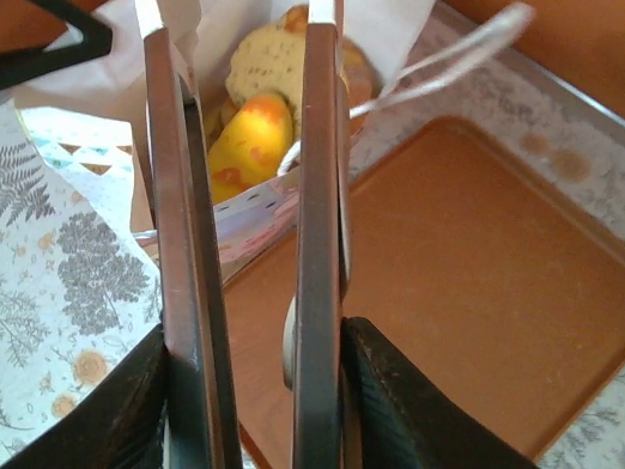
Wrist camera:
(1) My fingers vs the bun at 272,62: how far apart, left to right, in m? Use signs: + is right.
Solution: 0.012
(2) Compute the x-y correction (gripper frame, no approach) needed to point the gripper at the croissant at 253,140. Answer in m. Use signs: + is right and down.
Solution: (-0.002, 0.044)
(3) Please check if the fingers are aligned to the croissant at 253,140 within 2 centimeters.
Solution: No
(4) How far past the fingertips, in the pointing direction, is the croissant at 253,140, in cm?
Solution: 22.8
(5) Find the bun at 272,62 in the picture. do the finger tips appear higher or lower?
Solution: Lower
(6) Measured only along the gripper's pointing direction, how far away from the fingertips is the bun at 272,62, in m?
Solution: 0.267
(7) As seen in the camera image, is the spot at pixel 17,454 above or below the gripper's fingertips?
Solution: Below
